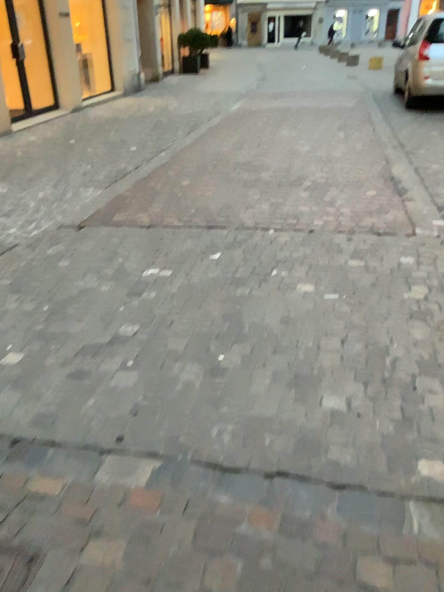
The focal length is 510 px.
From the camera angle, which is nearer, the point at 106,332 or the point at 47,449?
the point at 47,449

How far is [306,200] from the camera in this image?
425cm

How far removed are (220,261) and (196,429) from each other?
1.55 metres

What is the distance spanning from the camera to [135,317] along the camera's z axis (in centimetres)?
262

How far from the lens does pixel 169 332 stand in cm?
248

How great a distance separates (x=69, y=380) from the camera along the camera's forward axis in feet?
7.08

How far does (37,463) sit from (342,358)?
1.29m

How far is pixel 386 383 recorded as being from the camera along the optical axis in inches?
82.6

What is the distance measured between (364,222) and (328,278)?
3.64 ft

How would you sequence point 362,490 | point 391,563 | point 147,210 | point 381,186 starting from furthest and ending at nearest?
point 381,186, point 147,210, point 362,490, point 391,563

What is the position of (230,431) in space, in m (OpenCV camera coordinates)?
(0.03, 0.49, 1.85)

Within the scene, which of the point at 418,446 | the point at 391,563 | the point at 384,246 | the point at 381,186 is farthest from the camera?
the point at 381,186

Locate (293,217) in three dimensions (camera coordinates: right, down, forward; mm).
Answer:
(556, -607, 3969)

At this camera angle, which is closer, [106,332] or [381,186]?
[106,332]

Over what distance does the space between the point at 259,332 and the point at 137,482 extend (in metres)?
1.02

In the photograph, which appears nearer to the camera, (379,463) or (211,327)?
(379,463)

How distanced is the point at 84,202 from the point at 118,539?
3.51 metres

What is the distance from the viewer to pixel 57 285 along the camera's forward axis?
3036 mm

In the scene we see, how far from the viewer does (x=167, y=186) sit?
469 centimetres

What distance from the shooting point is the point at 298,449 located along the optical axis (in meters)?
1.76

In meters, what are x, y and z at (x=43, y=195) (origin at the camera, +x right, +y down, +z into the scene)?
(-1.63, -0.91, 4.69)

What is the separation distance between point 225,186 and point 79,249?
62.5 inches

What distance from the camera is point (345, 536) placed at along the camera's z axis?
1453 millimetres
